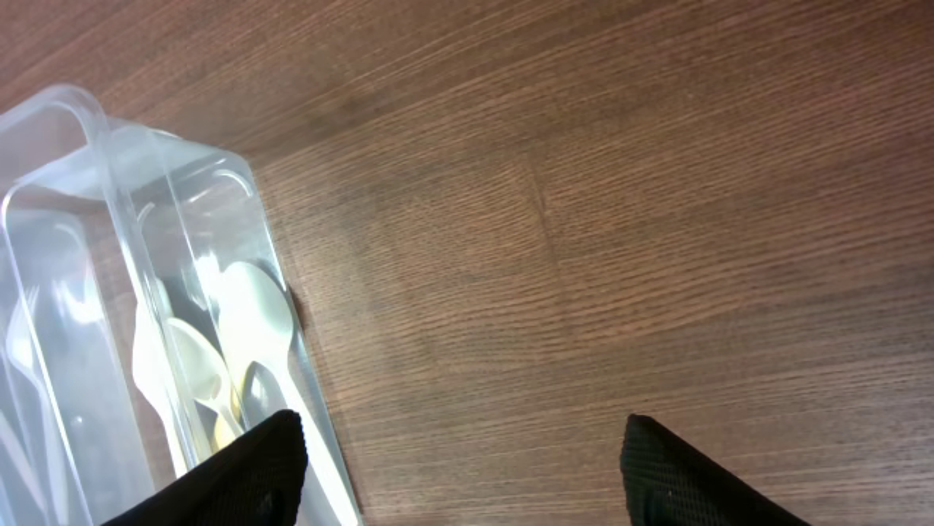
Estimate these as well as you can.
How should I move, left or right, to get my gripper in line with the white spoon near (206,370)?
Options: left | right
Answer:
left
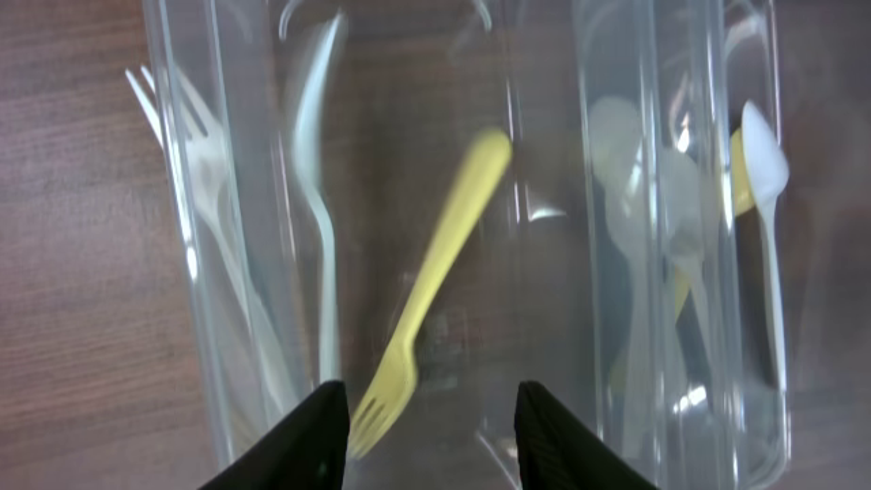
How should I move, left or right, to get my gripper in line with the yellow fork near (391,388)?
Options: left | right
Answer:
left
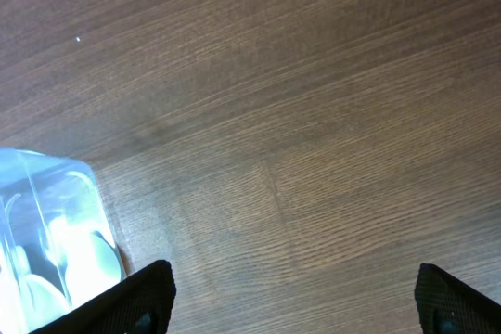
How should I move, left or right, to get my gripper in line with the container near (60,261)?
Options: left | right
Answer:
left
